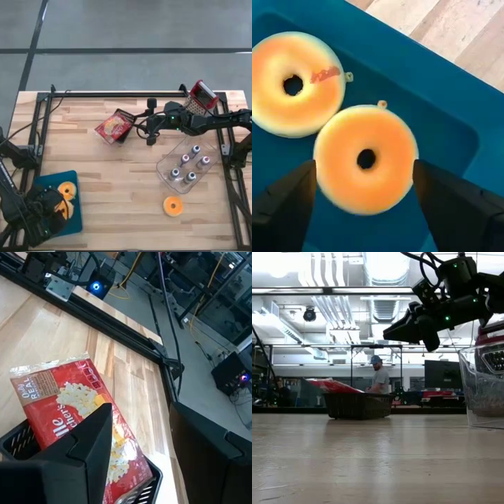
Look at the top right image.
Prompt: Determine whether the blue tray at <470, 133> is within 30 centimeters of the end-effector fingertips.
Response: Yes

